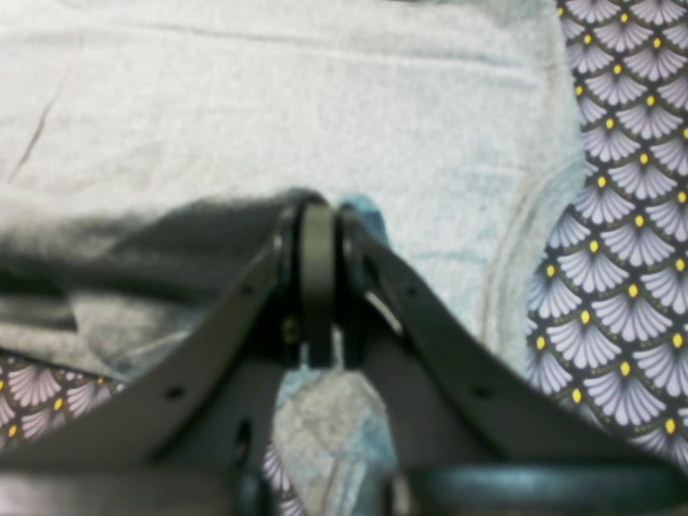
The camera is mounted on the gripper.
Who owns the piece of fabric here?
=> I can't tell from the photo
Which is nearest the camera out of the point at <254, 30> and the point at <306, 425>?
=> The point at <306, 425>.
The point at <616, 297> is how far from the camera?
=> 8.0 inches.
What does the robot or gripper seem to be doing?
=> Handling cloth, perhaps folding or flattening it
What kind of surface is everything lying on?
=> A dark surface with a pale fan pattern and yellow dots
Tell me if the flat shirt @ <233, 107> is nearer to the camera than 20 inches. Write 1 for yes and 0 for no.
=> 1
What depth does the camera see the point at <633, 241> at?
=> 8.4 inches.
